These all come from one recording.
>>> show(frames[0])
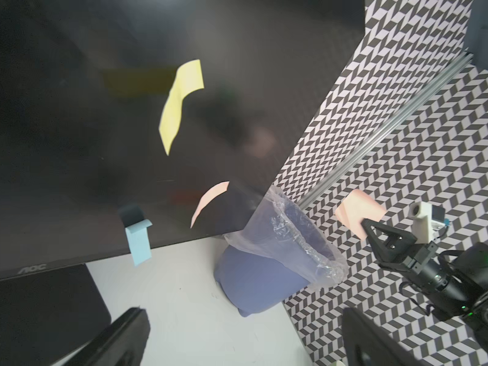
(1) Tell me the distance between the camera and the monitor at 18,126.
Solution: roughly 103 mm
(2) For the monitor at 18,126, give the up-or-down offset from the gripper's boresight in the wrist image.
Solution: 69 mm up
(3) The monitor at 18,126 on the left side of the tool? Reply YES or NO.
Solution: YES
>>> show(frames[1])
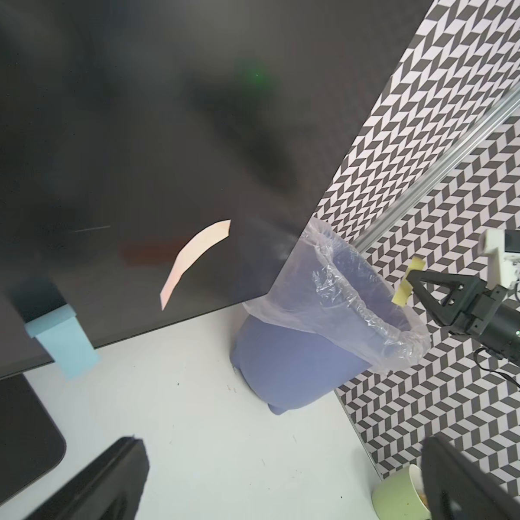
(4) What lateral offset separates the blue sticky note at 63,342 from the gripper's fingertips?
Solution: 109 mm to the left
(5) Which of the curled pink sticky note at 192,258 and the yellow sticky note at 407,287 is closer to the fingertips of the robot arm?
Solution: the curled pink sticky note
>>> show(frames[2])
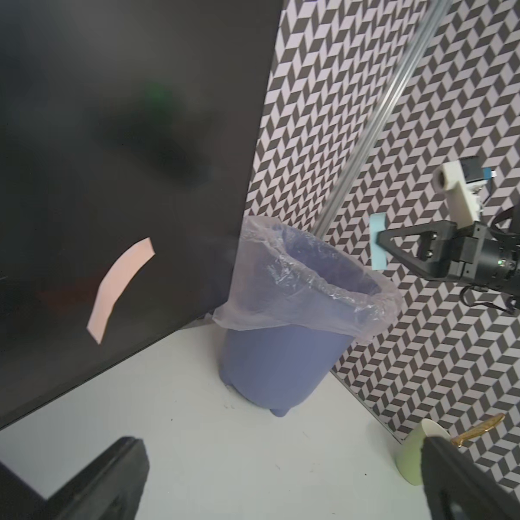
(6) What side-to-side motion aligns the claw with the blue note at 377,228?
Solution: 147 mm to the right
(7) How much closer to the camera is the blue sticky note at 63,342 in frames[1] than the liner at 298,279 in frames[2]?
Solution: 242 mm
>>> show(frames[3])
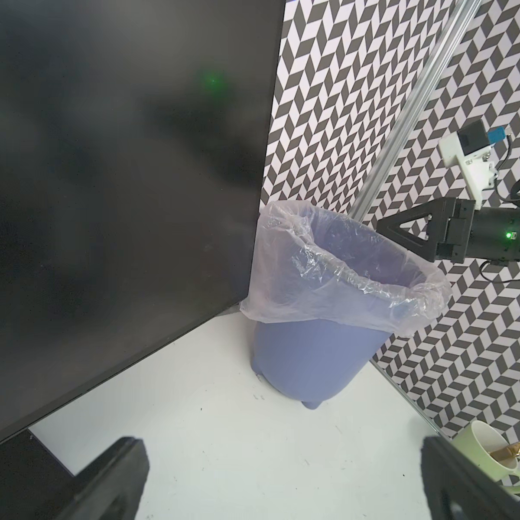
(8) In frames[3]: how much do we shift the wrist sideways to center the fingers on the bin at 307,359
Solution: 73 mm to the right
